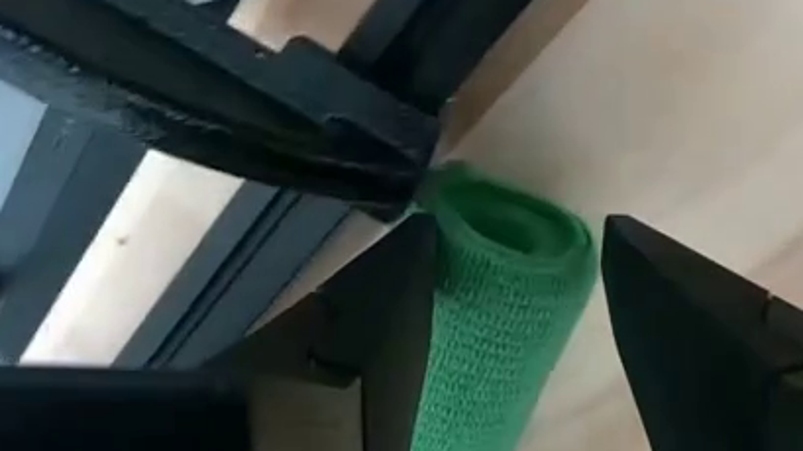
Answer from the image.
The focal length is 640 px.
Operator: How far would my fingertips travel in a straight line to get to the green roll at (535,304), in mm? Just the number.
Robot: 11
